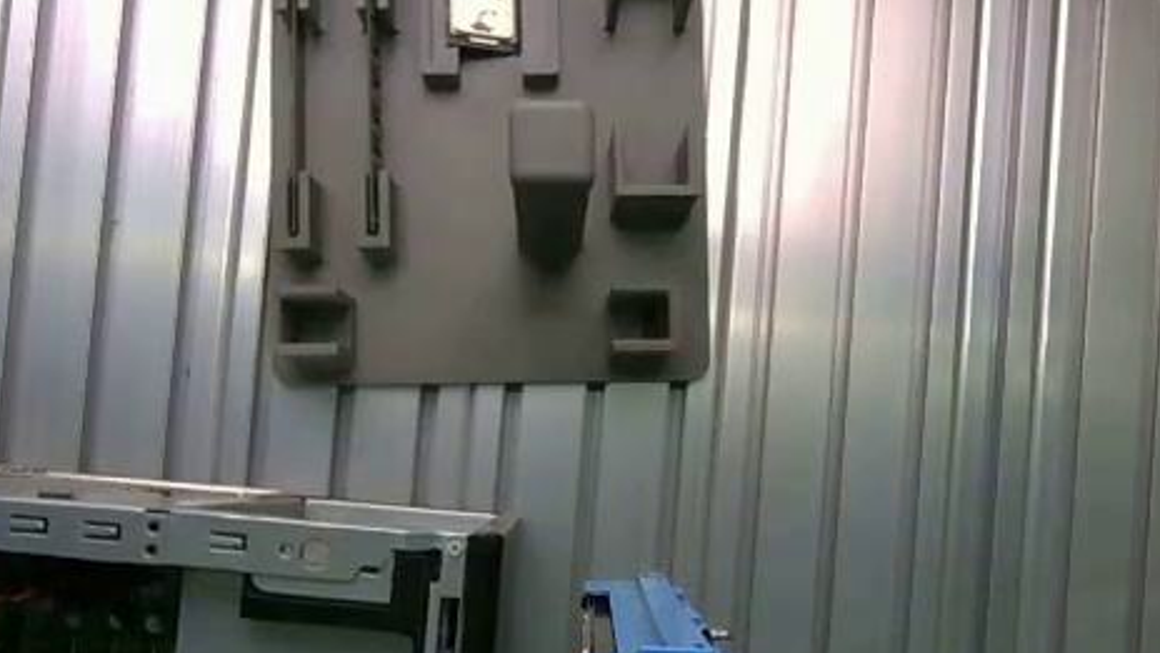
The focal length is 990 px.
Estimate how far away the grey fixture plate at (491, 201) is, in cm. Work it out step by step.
Physical span: about 20.1 cm
Opposite edges: (274, 161), (704, 151)
Apparent span = sqrt((704 - 274)^2 + (161 - 151)^2) = 430 px
Distance = focal length * physical span / apparent span = 990 * 20.1 / 430 = 46.3 cm
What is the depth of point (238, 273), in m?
0.475
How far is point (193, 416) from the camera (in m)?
0.472
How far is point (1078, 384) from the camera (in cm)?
49.6
